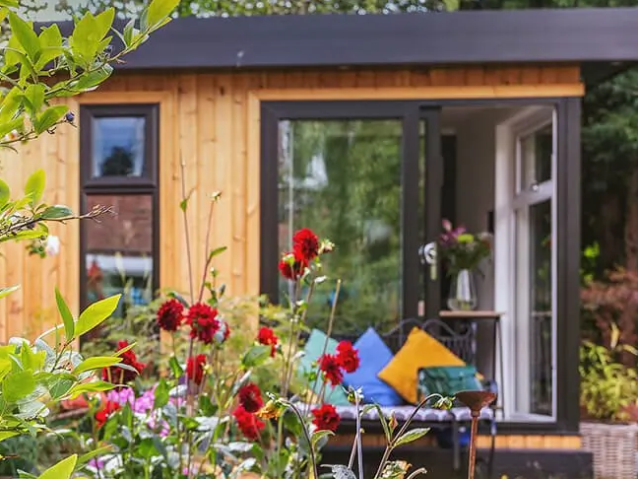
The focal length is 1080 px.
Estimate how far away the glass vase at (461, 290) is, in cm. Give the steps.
Opposite edges: (462, 269), (462, 311)
True span ≈ 32.4 cm
Span in pixels = 311 − 269 = 42 px
Depth = focal length × true span ÷ span in pixels = 1080 × 32.4 ÷ 42 = 833.1 cm
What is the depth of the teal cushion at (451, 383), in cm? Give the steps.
Opposite edges: (418, 383), (481, 380)
True span ≈ 37.7 cm
Span in pixels = √((481 − 418)² + (383 − 380)²) = 63 px
Depth = focal length × true span ÷ span in pixels = 1080 × 37.7 ÷ 63 = 646.3 cm
